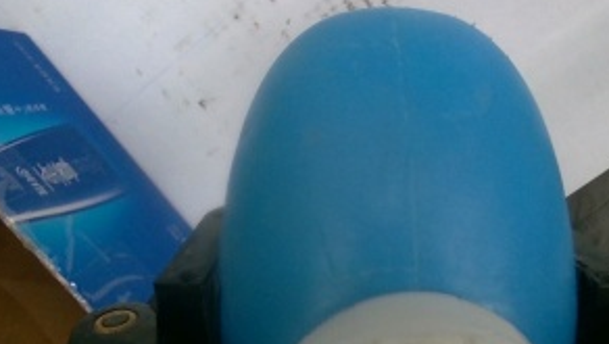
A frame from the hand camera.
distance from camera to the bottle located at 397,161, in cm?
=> About 7.1 centimetres from the camera.
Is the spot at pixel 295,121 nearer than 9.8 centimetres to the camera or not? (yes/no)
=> yes
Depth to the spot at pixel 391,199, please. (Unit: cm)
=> Looks like 6.9 centimetres.
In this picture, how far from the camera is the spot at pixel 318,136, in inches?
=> About 3.0 inches.
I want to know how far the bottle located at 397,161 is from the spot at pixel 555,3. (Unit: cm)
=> 37.0 centimetres or so.
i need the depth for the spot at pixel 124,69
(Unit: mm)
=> Somewhere near 392 millimetres.
